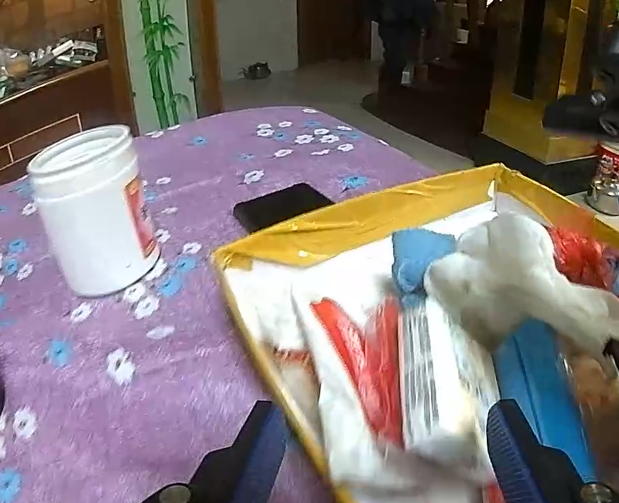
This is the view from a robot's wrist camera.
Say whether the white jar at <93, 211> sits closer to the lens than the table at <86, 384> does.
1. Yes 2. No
2
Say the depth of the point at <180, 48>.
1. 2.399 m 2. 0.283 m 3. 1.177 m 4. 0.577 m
3
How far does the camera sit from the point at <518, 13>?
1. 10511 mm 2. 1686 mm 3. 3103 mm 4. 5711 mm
2
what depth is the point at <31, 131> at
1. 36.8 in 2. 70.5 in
1
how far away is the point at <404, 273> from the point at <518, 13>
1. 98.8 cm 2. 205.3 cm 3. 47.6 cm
2
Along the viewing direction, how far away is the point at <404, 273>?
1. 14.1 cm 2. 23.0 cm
2
